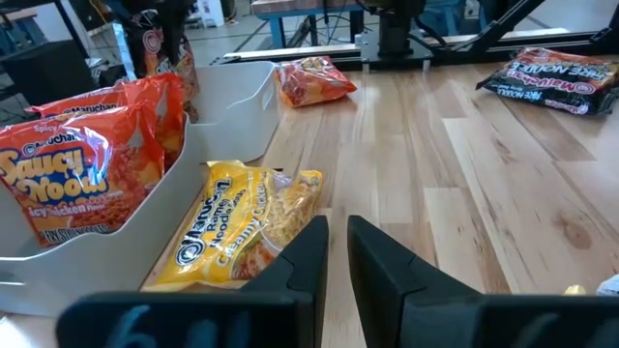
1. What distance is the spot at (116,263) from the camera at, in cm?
22.6 cm
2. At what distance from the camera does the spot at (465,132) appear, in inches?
15.0 in
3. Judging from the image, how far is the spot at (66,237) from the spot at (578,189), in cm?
47.1 cm
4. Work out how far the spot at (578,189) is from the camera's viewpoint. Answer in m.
0.284 m
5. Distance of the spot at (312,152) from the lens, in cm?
38.4 cm
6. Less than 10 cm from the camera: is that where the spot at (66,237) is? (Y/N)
N
